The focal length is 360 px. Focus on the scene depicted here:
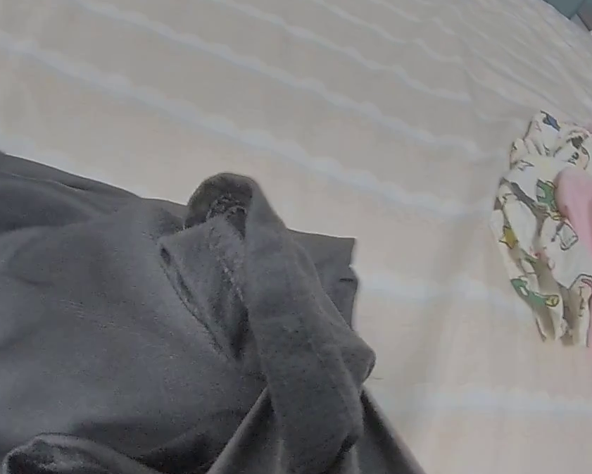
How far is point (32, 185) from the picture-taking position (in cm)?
17.8

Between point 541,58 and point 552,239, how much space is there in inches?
18.86

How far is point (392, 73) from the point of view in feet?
1.133

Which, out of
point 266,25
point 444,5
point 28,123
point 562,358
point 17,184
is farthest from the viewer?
point 444,5

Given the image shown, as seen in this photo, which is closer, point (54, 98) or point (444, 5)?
point (54, 98)

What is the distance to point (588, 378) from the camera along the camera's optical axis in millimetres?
267

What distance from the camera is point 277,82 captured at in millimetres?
288

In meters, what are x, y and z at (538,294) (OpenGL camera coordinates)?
(0.199, -0.051, -0.266)

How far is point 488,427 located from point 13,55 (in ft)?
1.436

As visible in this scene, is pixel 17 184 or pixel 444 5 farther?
pixel 444 5

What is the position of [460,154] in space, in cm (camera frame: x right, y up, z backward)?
(15.6, 7.6, -31.9)

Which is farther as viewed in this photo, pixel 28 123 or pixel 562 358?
pixel 562 358

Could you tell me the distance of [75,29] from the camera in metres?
0.244

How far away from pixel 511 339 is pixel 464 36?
0.424 m

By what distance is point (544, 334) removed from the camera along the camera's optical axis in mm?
264

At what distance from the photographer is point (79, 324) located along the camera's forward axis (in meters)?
0.171

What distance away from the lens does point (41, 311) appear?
167 millimetres

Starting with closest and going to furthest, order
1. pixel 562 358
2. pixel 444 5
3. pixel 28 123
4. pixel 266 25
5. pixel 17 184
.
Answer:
pixel 17 184
pixel 28 123
pixel 562 358
pixel 266 25
pixel 444 5

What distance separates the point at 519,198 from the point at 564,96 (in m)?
0.374

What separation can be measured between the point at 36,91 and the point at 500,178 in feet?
1.305

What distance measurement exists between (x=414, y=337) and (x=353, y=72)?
244 mm

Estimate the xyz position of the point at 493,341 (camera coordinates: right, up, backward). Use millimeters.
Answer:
(144, -80, -246)

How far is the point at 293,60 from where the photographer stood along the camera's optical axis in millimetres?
306
